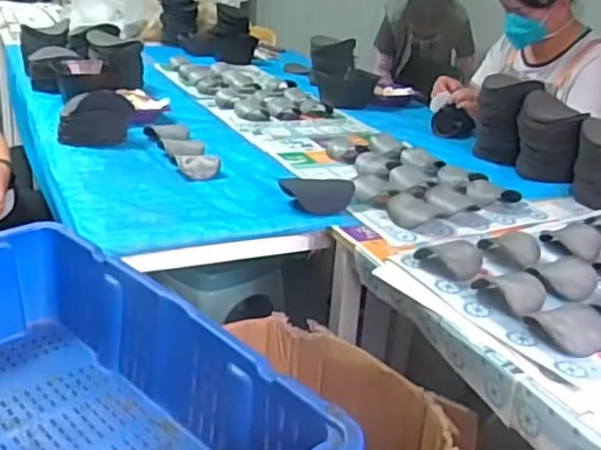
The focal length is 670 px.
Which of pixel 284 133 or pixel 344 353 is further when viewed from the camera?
pixel 284 133

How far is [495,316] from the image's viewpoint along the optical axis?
945mm

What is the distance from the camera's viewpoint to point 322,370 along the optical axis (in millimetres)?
1207

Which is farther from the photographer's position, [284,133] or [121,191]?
[284,133]

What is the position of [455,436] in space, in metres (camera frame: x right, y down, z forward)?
(0.229, 0.311, 0.999)

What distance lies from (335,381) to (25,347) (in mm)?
515

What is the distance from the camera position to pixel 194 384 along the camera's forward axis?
880 mm

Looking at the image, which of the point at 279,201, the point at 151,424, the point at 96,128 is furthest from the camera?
the point at 96,128

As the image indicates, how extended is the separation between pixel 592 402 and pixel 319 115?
146.1 centimetres

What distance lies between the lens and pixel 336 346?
3.862ft

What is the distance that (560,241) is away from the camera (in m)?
1.177

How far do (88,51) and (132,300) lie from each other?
1.382 meters

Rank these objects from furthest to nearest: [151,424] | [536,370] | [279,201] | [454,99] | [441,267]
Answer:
[454,99], [279,201], [441,267], [151,424], [536,370]

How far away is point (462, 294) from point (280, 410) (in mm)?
374

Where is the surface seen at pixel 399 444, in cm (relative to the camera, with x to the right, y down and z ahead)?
(16.5, 36.5, 113.0)

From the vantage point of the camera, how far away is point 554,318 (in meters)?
0.872

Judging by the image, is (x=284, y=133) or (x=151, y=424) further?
(x=284, y=133)

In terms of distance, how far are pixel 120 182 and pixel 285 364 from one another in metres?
0.502

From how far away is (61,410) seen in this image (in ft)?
3.054

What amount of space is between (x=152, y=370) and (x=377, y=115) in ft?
4.311

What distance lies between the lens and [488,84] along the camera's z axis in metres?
1.791

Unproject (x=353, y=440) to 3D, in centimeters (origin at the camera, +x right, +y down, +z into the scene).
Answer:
(5.2, 20.9, 66.4)

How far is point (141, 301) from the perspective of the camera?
94.7 centimetres
